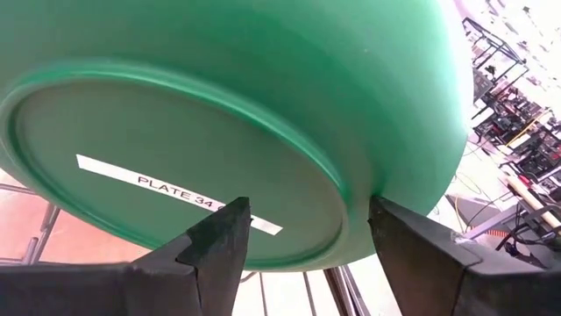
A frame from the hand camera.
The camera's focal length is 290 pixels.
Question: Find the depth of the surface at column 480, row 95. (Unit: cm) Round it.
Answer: 374 cm, roughly.

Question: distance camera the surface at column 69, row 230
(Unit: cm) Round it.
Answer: Maybe 26 cm.

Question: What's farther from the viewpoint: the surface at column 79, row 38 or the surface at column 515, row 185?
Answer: That would be the surface at column 515, row 185.

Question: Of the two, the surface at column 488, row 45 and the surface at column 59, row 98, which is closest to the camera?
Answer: The surface at column 59, row 98 is closest.

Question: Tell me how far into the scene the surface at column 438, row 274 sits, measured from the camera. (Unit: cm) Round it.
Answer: I'd say 7 cm.

